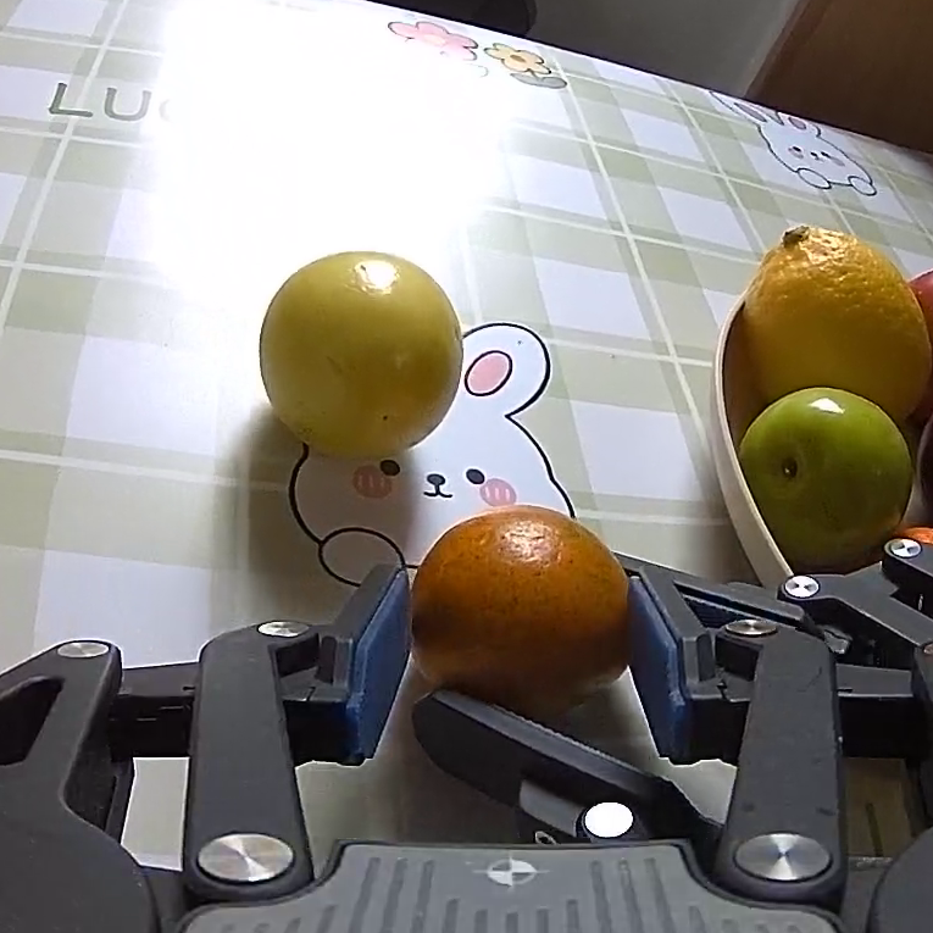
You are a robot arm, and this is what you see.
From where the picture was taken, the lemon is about 23.6 centimeters away.
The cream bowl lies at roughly 21.6 centimeters from the camera.
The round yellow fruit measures 4.4 centimeters across.
